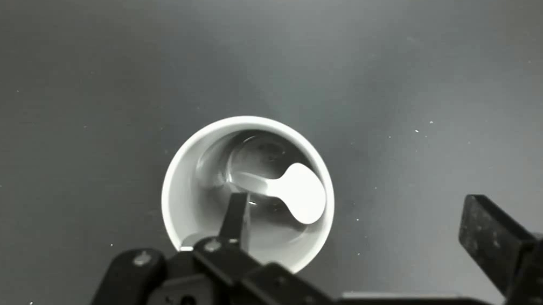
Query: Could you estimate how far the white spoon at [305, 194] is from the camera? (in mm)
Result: About 201 mm.
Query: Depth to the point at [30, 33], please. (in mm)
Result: About 322 mm.
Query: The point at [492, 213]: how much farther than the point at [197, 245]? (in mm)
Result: About 21 mm.
